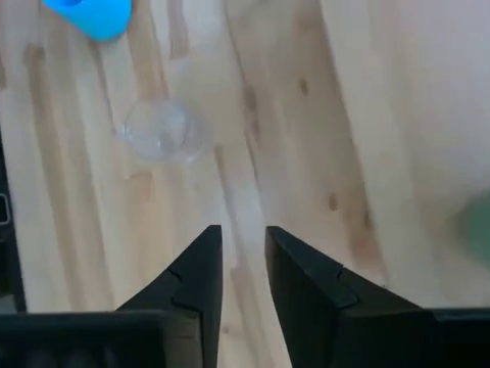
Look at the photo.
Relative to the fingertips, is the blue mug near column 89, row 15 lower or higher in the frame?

higher

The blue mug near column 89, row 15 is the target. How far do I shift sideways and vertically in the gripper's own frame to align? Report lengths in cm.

17.4 centimetres left; 10.8 centimetres up

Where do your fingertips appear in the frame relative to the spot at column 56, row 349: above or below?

above

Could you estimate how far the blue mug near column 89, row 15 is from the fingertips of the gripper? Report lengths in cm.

41.7 centimetres

